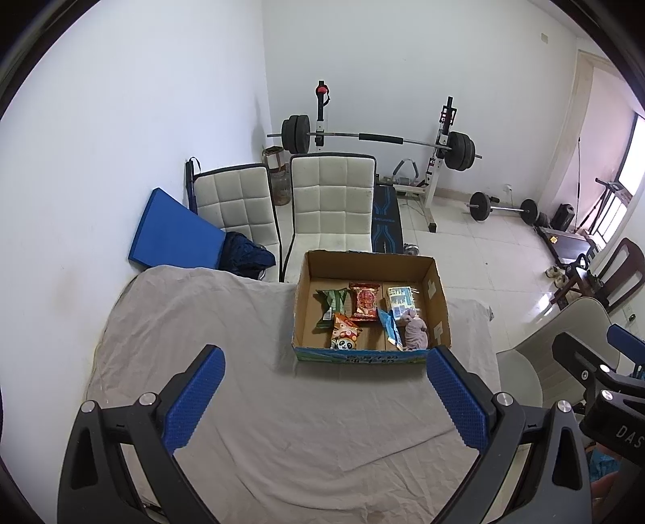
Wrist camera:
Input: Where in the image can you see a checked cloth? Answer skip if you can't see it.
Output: skip
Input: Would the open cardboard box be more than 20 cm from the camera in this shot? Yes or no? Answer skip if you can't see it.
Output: yes
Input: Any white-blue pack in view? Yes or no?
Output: yes
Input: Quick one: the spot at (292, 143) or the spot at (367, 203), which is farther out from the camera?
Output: spot at (292, 143)
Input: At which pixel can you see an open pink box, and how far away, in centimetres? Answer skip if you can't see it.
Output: skip
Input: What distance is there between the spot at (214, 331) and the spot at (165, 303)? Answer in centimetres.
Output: 20.5
